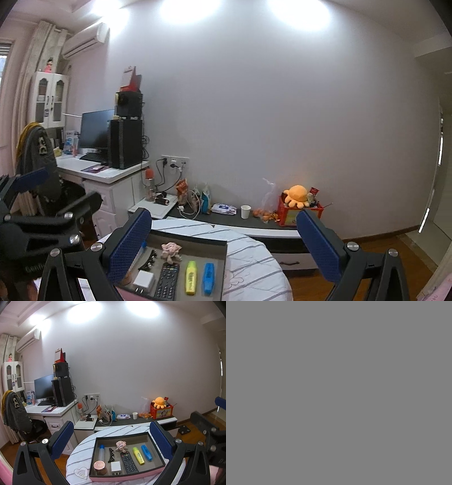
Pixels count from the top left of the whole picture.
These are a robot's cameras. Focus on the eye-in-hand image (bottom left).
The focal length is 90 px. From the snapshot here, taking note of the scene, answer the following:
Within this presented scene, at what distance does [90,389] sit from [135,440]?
1079 mm

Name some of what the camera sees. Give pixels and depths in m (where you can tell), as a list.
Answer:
- black remote (129, 462): 0.295 m
- chair (16, 414)
- pink-sided tray (125, 476)
- striped cloth (77, 458): 0.341 m
- orange plush (159, 402): 1.160 m
- copper round tin (99, 467): 0.251 m

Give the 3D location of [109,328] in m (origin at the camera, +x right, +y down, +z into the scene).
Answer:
(-0.039, -0.995, 1.159)

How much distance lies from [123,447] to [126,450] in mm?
40

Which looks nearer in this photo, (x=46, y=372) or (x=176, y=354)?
(x=176, y=354)

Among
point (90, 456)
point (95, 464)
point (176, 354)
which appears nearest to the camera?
point (95, 464)

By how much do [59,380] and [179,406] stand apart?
6.489ft

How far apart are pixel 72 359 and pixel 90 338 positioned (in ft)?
1.374

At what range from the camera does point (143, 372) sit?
1274 mm

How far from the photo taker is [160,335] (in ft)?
3.772

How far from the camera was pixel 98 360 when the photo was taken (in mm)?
1263

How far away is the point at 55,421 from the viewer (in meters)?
0.884

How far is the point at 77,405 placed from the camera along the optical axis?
4.304ft

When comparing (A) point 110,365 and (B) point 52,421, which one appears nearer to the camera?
(B) point 52,421

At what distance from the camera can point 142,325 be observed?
1128 millimetres

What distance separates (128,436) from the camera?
0.435m

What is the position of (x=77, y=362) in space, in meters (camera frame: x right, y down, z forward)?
(-0.533, -0.465, 1.272)

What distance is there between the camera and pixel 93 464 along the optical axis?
0.905ft
